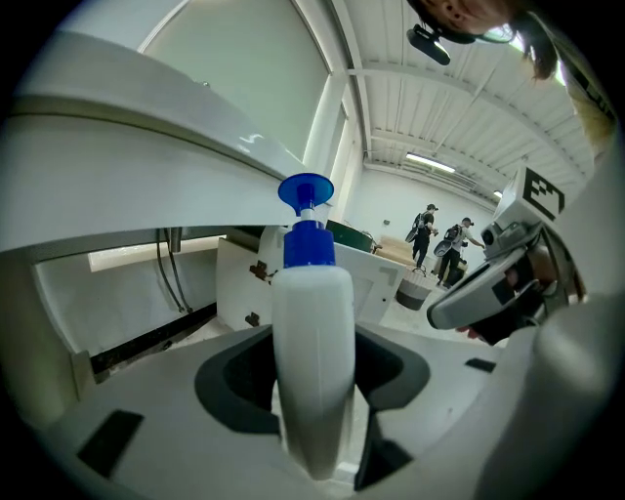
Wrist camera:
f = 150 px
How far is the white pump bottle at pixel (312, 341) from where the picture was taken in inches? About 2.8 inches.
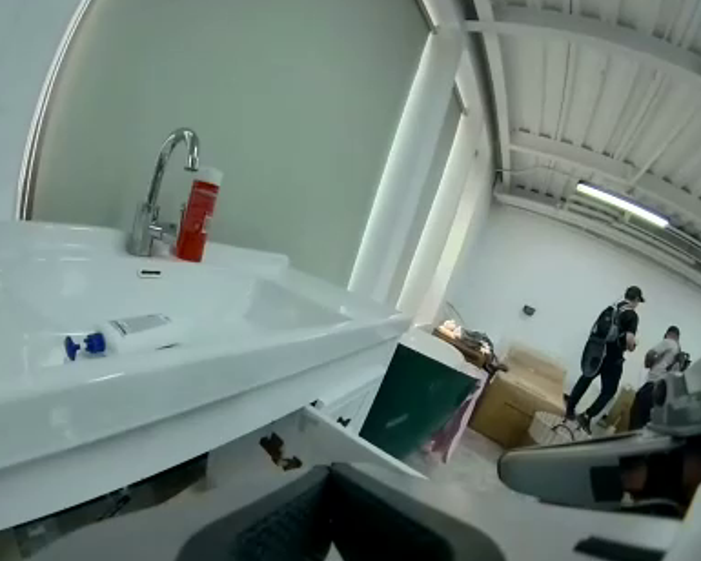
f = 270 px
How far is pixel (115, 133) from where the picture was taken in inches? About 19.9 inches.
